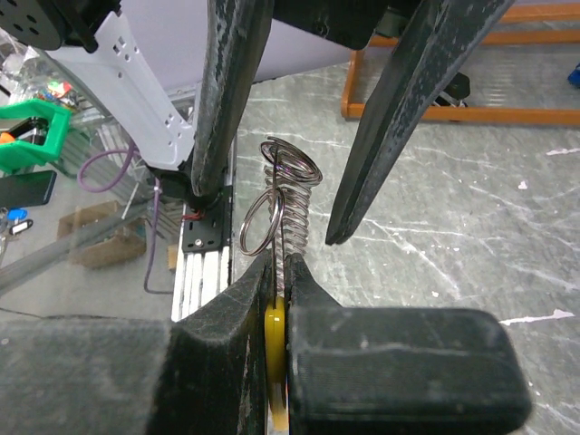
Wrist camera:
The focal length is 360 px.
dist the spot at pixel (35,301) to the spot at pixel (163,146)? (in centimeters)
42
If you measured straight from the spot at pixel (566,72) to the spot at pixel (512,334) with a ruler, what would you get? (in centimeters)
43
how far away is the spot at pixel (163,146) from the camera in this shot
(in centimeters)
44
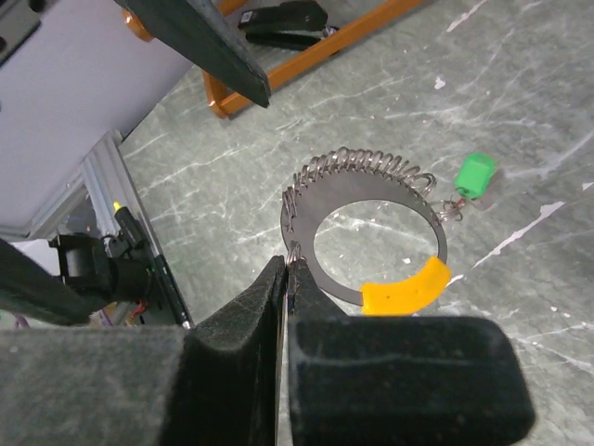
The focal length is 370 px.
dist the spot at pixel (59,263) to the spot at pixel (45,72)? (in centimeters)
32
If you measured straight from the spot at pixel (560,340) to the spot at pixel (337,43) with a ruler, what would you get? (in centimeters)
40
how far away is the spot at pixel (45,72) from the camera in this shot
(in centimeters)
54
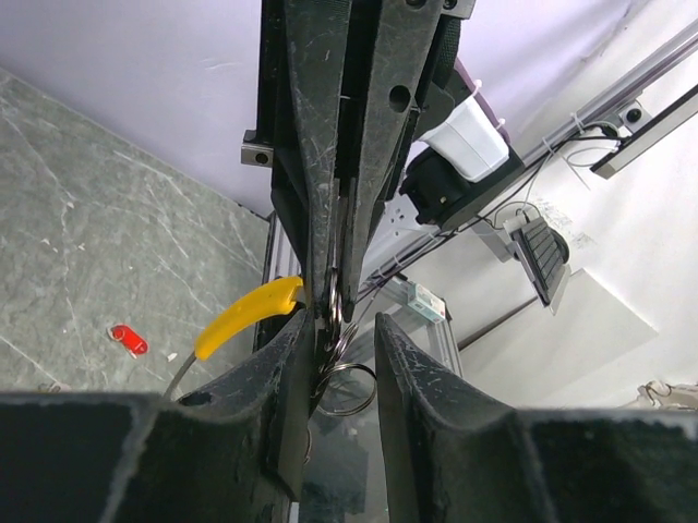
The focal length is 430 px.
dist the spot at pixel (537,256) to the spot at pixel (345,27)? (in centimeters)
73
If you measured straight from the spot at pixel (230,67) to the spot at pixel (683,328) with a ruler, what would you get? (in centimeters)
189
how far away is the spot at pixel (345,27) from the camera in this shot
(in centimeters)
14
